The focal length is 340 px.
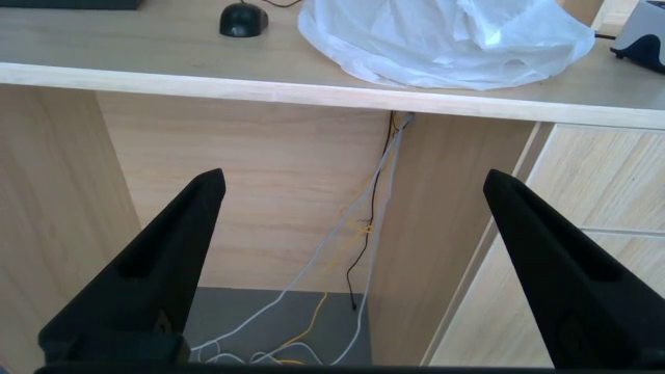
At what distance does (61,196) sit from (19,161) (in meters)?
0.122

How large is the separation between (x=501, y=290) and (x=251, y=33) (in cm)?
46.3

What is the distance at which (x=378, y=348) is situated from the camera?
0.957 meters

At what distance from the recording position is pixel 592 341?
0.245 ft

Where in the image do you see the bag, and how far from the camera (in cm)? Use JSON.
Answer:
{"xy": [447, 42], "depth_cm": 25.5}

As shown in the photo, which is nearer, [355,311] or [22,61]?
[22,61]

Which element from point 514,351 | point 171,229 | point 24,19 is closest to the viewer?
point 171,229

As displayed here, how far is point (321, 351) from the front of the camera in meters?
1.064

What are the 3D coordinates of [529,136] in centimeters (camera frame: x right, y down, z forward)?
(20.4, -5.6, 33.3)

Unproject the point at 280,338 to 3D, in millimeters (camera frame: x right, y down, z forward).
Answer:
(-150, 472, 1087)

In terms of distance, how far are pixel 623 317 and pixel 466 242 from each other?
41.3 centimetres

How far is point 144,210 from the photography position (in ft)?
3.290

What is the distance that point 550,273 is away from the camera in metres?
0.090

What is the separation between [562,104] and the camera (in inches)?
11.29

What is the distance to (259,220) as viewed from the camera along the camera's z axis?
1.018 m

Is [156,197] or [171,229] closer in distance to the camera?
[171,229]

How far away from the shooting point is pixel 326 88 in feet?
0.895

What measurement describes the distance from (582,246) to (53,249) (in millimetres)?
863
